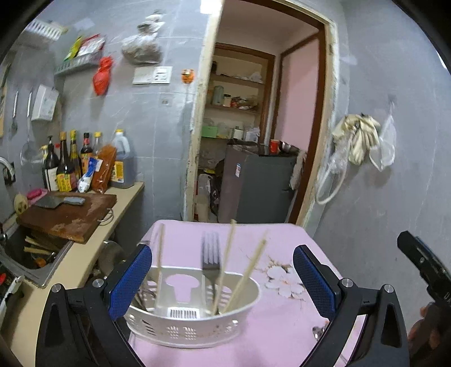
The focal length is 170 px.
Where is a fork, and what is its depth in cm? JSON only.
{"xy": [210, 259], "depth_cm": 21.2}
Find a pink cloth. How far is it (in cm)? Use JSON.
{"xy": [278, 336], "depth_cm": 21.8}
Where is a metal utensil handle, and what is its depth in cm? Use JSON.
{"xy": [110, 211], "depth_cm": 49.1}
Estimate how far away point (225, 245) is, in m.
0.445
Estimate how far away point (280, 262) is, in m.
0.413
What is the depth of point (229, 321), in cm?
16.7
